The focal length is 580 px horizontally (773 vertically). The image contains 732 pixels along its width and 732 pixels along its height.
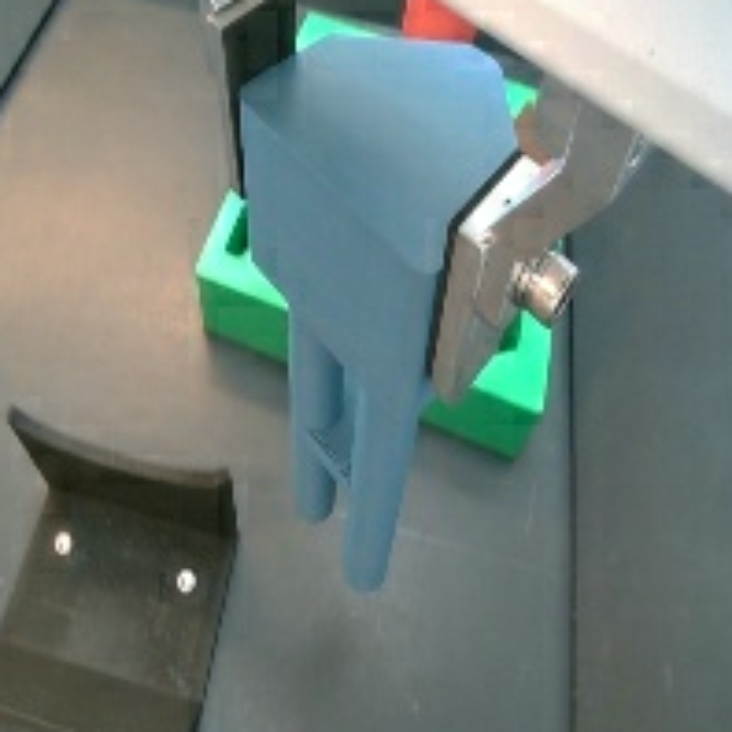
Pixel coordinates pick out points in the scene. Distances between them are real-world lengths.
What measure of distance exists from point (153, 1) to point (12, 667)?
0.469 m

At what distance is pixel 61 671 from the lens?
0.981 ft

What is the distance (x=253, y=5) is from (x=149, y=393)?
28.9 cm

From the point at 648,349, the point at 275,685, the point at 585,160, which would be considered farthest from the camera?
the point at 648,349

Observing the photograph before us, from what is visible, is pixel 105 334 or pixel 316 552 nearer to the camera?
pixel 316 552

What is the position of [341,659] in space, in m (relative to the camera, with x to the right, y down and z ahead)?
(-0.014, 0.128, 0.333)

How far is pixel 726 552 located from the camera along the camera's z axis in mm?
313

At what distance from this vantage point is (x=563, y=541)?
381 millimetres

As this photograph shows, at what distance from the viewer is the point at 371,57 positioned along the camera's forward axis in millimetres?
148

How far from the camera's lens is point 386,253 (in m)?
0.122

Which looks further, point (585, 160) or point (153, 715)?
point (153, 715)

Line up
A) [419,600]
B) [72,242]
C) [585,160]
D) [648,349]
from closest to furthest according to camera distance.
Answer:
1. [585,160]
2. [419,600]
3. [648,349]
4. [72,242]

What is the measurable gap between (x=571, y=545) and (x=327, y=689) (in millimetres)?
172

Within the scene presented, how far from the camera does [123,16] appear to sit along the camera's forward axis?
1.758ft

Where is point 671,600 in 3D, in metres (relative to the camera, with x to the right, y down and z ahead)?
(0.164, 0.095, 0.322)

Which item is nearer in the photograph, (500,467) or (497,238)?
(497,238)

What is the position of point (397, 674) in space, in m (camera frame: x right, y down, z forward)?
(0.018, 0.134, 0.334)

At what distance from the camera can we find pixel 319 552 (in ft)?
1.170

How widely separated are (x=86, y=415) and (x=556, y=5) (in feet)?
1.218

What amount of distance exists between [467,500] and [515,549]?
0.037 meters

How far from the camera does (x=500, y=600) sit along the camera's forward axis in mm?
360

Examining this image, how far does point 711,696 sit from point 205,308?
1.094ft

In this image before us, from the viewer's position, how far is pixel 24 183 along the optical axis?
0.442 metres
